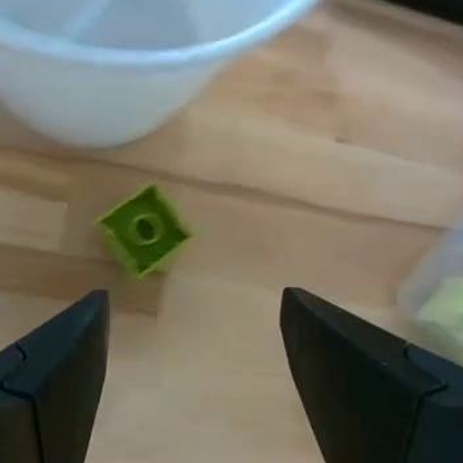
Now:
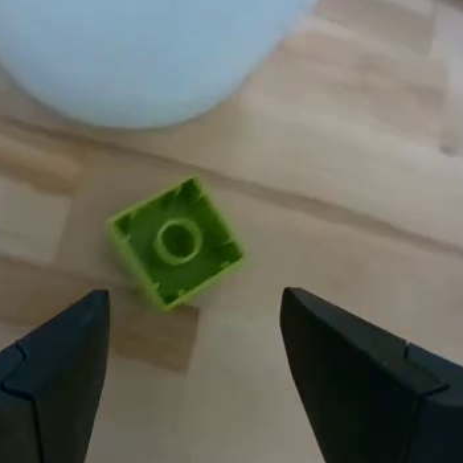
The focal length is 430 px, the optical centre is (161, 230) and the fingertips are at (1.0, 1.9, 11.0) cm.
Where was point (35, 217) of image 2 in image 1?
[41, 219]
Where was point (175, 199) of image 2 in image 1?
[141, 200]
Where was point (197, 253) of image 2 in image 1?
[160, 235]
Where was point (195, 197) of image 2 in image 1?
[154, 198]
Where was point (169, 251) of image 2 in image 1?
[141, 236]
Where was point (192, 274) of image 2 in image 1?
[157, 250]
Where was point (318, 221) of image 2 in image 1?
[244, 202]
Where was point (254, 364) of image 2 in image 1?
[205, 306]
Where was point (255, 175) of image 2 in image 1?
[196, 172]
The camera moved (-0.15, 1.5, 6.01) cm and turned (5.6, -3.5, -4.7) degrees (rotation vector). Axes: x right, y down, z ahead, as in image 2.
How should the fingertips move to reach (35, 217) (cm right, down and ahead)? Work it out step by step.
In image 1: (41, 219)
Lens distortion: small
Corrected for the turn = (41, 219) rotated by (-5.6, 3.5, 4.7) degrees = (68, 252)
Shift in y = 252 - 217 = 35 px
Pixels from centre = 252 - 230 = 22 px
Depth = (focal length * move down - pixels from centre * move ahead) / shift = (430 * 1.5 - 22 * 6.01) / 35 = (645 - 132.22) / 35 = 512.78 / 35 = 14.7 cm
Right of the camera = (x - centre x) * depth / focal length = (35 - 161) * 14.7 / 430 = -4.3 cm
Down from the camera = (y - centre y) * depth / focal length = (217 - 230) * 14.7 / 430 = -0.4 cm
From the fingertips = (right, down, depth) - fingertips = (-4.3, -0.4, 14.7) - (1.0, 1.9, 11.0) = (-5.3, -2.3, 3.7) cm
Between the fingers? no
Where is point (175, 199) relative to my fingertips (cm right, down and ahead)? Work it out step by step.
In image 1: (141, 200)
Lens distortion: small
Corrected for the turn = (141, 200) rotated by (-5.6, 3.5, 4.7) degrees = (168, 242)
Shift in y = 242 - 199 = 43 px
Pixels from centre = 242 - 230 = 12 px
Depth = (focal length * move down - pixels from centre * move ahead) / shift = (430 * 1.5 - 12 * 6.01) / 43 = (645 - 72.12) / 43 = 572.88 / 43 = 13.3 cm
Right of the camera = (x - centre x) * depth / focal length = (175 - 161) * 13.3 / 430 = 0.4 cm
Down from the camera = (y - centre y) * depth / focal length = (199 - 230) * 13.3 / 430 = -1.0 cm
From the fingertips = (right, down, depth) - fingertips = (0.4, -1.0, 13.3) - (1.0, 1.9, 11.0) = (-0.6, -2.9, 2.3) cm
Between the fingers? no
